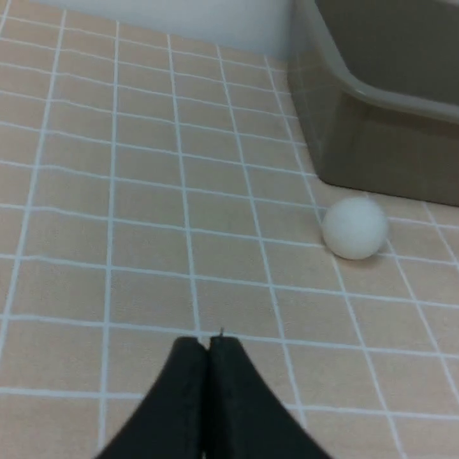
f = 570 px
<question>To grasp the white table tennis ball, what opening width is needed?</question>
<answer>0.039 meters.</answer>
